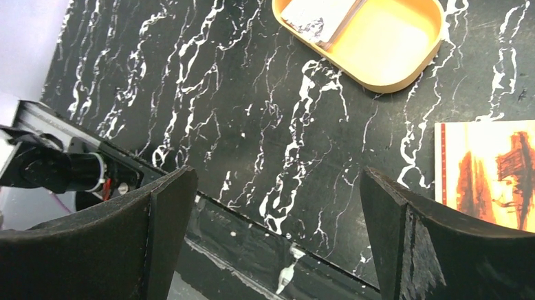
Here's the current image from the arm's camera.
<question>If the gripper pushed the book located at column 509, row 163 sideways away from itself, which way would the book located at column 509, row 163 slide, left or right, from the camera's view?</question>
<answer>Right</answer>
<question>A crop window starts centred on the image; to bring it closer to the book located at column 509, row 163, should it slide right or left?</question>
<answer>Right</answer>
